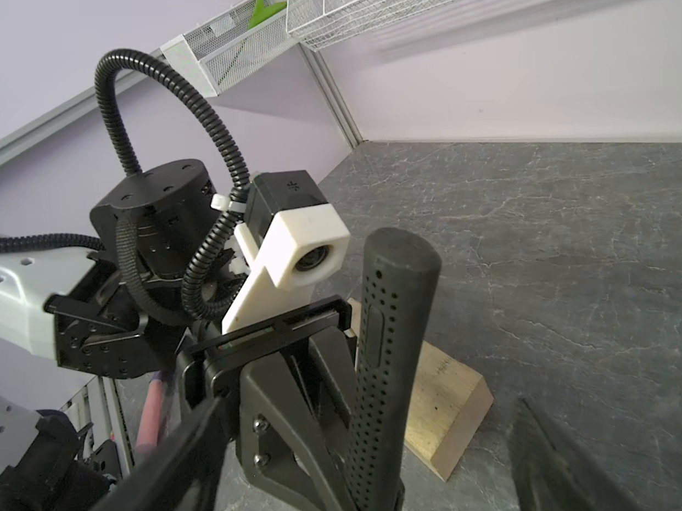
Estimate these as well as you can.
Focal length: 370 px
Q1. whats the distance gripper tips -> the wooden block @ (443, 394)
In mm, please. Return JSON.
A1. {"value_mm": 262}

